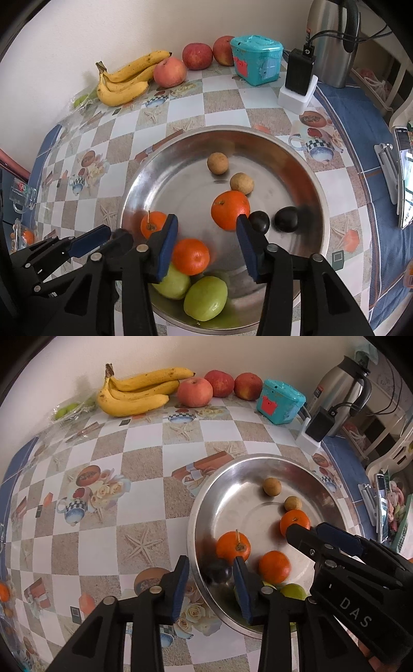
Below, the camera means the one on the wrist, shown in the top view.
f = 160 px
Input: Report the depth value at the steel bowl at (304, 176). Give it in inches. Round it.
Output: 6in
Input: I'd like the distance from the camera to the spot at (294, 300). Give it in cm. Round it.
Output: 10cm
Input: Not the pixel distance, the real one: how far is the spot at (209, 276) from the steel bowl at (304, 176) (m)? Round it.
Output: 0.15m
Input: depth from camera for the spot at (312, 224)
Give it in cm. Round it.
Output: 13cm
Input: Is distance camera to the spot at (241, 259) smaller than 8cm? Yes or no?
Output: No
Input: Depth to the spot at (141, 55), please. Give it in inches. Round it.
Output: 13in
